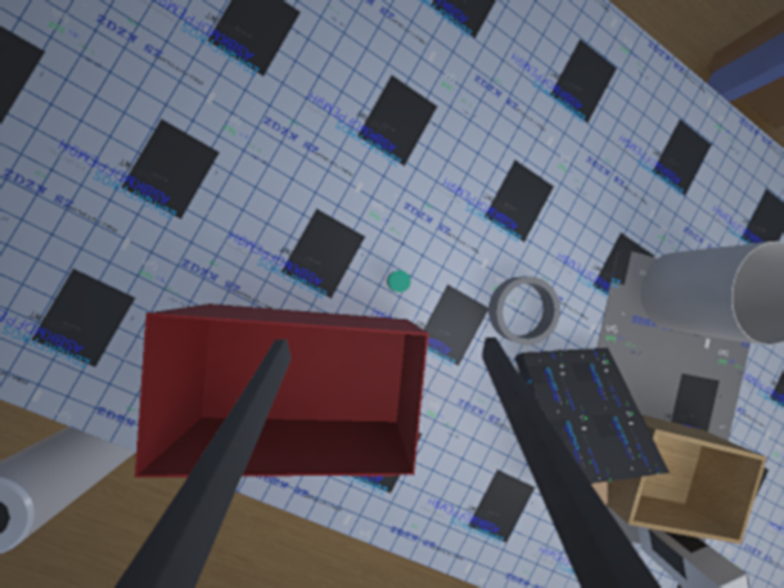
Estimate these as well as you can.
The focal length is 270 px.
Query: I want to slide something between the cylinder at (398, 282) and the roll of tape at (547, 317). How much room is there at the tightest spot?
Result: Around 0.120 metres
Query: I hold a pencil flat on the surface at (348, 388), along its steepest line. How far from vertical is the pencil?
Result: Around 90 deg
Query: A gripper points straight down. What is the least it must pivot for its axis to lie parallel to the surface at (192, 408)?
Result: Around 0 deg
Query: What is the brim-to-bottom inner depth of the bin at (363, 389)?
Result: Around 0.101 metres
